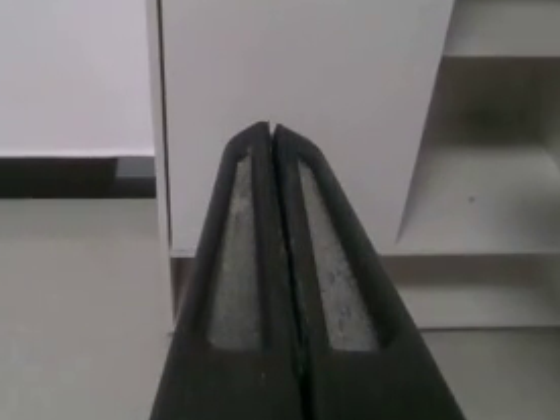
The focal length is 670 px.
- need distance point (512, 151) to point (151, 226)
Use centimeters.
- 41.3 centimeters
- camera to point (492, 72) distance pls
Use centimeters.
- 76.3 centimeters
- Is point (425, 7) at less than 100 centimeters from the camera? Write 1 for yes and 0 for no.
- 1
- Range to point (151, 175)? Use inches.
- 31.6 inches
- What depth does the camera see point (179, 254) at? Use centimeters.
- 59.6 centimeters
